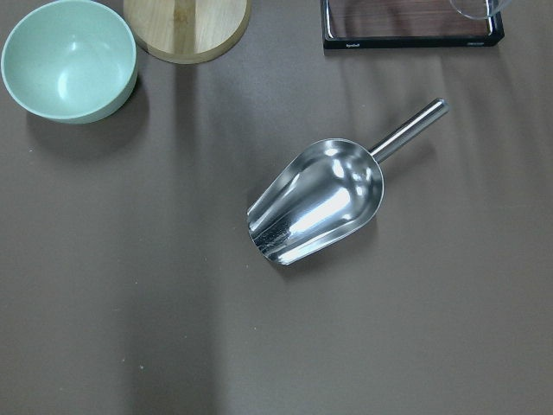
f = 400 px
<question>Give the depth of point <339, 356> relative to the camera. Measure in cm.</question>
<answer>It's roughly 40.6 cm from the lens.</answer>
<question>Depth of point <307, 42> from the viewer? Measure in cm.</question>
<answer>Approximately 47.8 cm.</answer>
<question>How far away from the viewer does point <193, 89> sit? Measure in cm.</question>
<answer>It's roughly 46.0 cm from the lens.</answer>
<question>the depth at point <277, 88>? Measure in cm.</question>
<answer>Close to 46.4 cm.</answer>
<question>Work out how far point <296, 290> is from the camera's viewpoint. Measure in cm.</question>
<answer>Depth: 41.8 cm.</answer>
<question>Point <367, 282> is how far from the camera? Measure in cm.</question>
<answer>It's 42.2 cm away.</answer>
